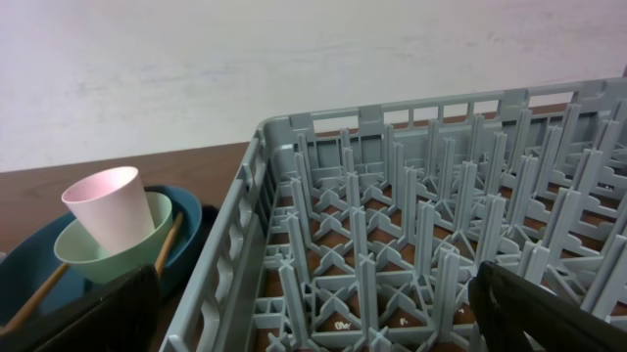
Operator: Give the lateral move that would center the gripper on the cup at 105,200.
Robot: Left: 0.205 m.
Operator: Tell me whether the jaws would still fall short of the cup at 105,200 once pushed 0.3 m along their axis. Yes or no?
Robot: No.
